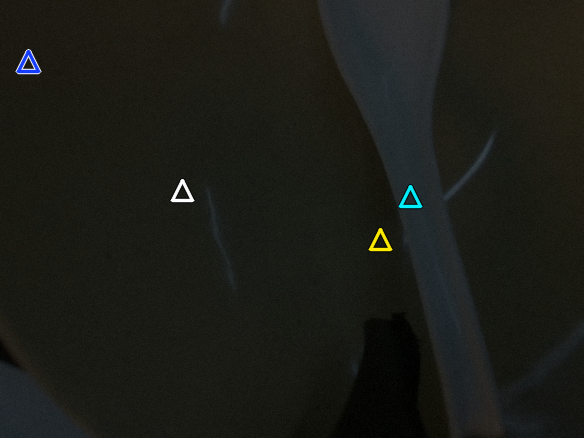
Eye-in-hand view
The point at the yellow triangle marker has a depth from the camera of 181 mm.
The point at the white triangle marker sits 167 mm from the camera.
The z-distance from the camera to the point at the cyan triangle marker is 157 mm.
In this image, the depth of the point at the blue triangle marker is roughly 136 mm.
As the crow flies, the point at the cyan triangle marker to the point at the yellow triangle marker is 27 mm.
